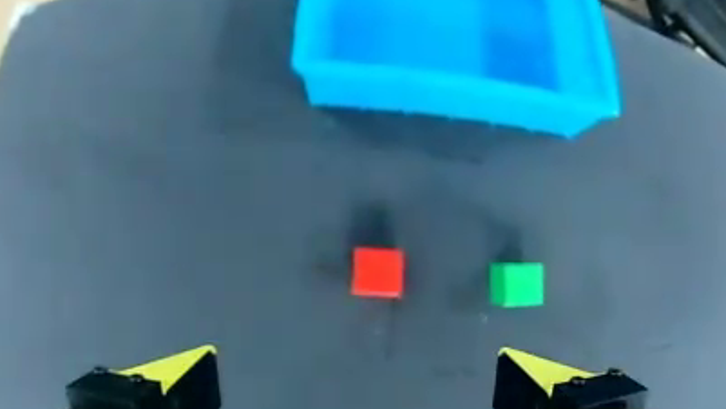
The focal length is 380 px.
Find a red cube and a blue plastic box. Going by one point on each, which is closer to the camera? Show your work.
Red cube: at (379, 268), depth ≈ 24.4 cm
Blue plastic box: at (431, 13), depth ≈ 29.7 cm
Comparison: 24.4 < 29.7
Closer: red cube
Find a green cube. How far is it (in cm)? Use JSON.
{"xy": [515, 281], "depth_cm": 24.4}
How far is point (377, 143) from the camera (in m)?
0.282
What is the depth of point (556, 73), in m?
0.292
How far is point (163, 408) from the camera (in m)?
0.074
